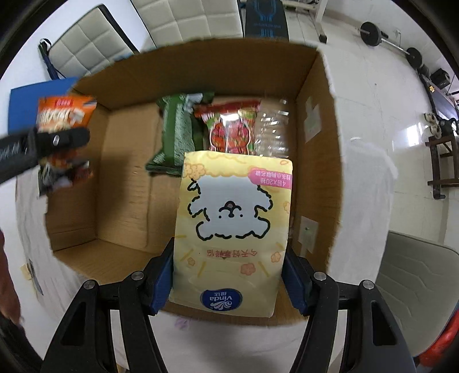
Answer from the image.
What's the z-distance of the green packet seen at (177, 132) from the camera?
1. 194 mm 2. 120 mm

1

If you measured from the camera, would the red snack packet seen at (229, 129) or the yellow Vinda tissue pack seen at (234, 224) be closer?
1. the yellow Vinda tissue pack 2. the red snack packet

1

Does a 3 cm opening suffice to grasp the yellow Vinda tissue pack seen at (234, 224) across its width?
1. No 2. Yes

1

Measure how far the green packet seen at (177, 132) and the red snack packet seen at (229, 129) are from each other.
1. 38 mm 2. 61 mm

2

